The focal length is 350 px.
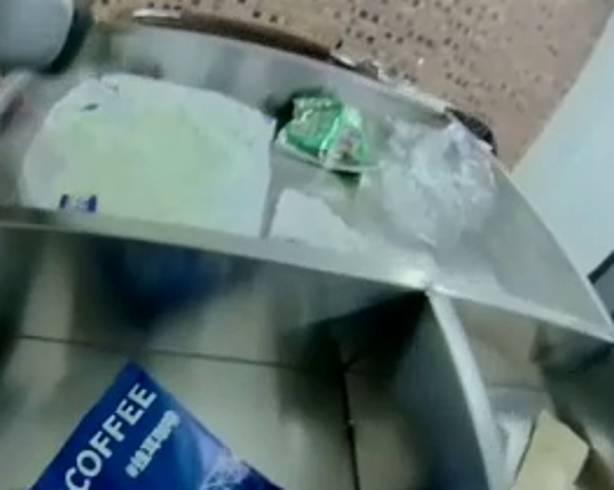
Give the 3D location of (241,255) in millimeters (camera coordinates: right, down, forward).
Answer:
(-23, 3, 129)

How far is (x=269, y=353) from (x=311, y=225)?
12.1 cm

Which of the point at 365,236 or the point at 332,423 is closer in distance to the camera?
the point at 332,423

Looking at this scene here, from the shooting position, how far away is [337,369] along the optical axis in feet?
0.654

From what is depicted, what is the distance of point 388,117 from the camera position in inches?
17.75

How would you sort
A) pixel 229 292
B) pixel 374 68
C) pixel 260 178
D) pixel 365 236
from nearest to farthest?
1. pixel 229 292
2. pixel 260 178
3. pixel 365 236
4. pixel 374 68

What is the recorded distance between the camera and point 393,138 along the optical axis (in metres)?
0.431

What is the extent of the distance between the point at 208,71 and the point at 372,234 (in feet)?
0.820

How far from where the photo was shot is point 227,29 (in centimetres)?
59.9

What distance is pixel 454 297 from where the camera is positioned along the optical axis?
0.543 feet

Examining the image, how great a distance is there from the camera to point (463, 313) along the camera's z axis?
0.176 m

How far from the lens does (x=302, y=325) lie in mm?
165

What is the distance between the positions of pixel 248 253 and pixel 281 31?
0.636 m

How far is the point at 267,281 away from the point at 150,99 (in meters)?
0.132

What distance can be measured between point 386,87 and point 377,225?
0.195m

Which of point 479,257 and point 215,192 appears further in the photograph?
point 479,257

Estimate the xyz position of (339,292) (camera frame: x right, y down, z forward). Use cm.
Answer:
(1.4, 1.9, 15.3)

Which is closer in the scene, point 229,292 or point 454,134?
point 229,292

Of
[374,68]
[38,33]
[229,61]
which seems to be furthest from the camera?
[374,68]

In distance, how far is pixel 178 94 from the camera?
191 millimetres

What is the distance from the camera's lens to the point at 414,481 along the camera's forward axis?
13.7cm

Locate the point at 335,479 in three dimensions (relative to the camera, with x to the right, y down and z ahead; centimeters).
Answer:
(2.2, 11.4, 15.9)

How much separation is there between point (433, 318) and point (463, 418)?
0.042 metres
